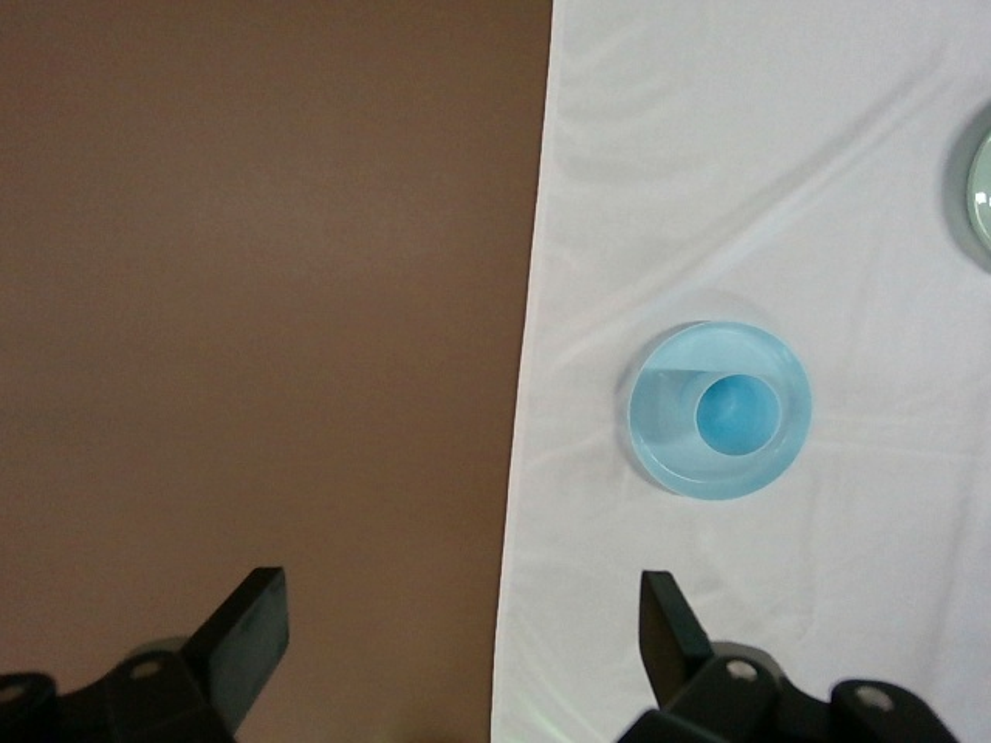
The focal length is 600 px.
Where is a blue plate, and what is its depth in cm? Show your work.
Position in the image: (720, 401)
Endpoints: (627, 410), (810, 410)
Span in pixels = 810 - 627 = 183 px
Real span ≈ 18.8 cm
Distance = focal length × real span / span in pixels = 600 × 18.8 / 183 = 61.6 cm
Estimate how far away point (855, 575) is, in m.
0.641
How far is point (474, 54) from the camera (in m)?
0.569
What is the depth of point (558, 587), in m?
0.648
